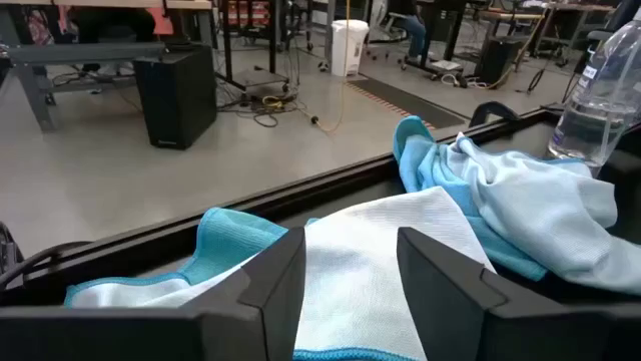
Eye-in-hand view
I'm aiming for the blue towel @ (x=419, y=154): left or right from here?
Options: right | left
Answer:
right
Tell me how much farther the gripper must advance to line up with the blue towel @ (x=419, y=154).
Options: 19cm | 29cm
Answer:
29cm
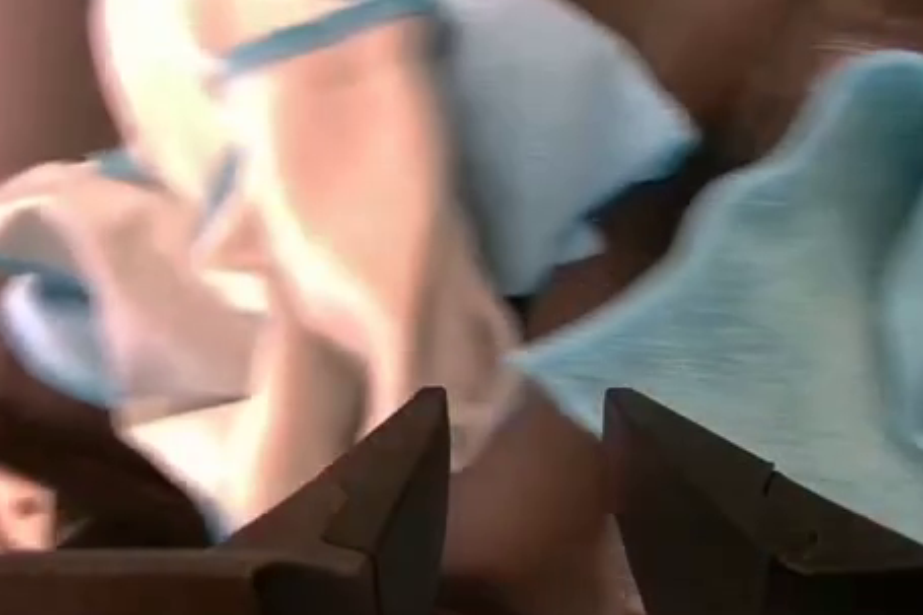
I'm aiming for the turquoise microfiber towel @ (x=865, y=321): left or right from here?
Options: right | left
Answer:
right
Tell me how much farther the gripper must advance to line up with the turquoise microfiber towel @ (x=865, y=321). Round it.
Answer:
4cm
